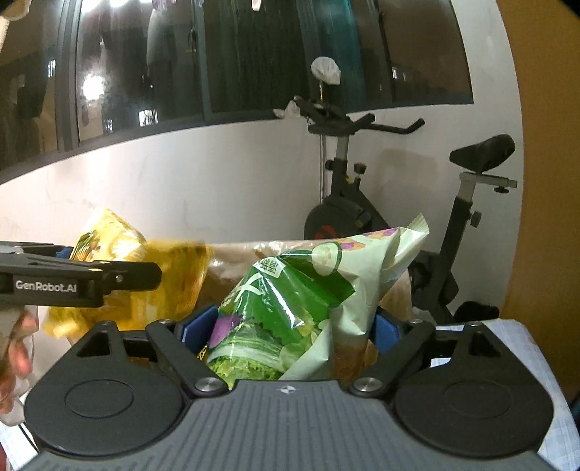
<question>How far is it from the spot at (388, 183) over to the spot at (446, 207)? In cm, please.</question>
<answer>34.1</answer>
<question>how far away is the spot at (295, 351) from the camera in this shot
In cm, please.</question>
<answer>10.2</answer>
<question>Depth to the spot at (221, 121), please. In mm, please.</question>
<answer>1289</answer>
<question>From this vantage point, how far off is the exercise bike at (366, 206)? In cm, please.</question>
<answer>113.1</answer>
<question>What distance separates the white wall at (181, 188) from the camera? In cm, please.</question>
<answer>114.7</answer>
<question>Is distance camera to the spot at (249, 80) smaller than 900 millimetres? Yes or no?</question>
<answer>No</answer>
